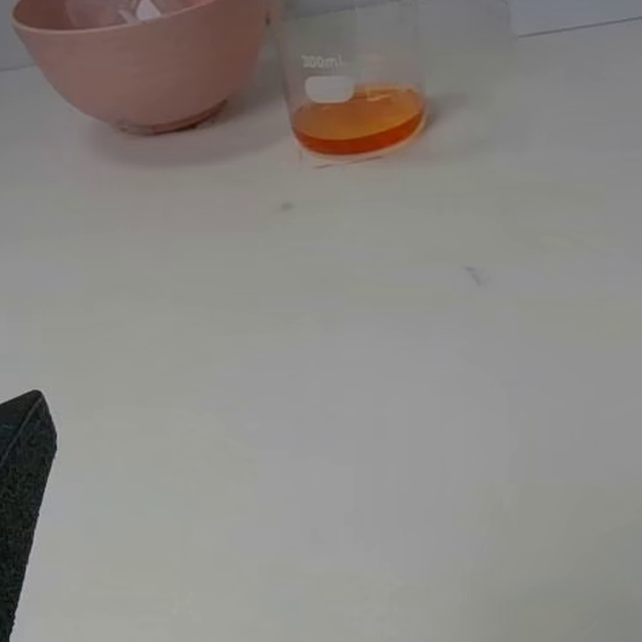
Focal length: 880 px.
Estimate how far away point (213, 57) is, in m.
0.476
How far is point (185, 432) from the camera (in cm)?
32.3
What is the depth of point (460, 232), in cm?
38.4
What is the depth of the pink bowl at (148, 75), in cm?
48.0
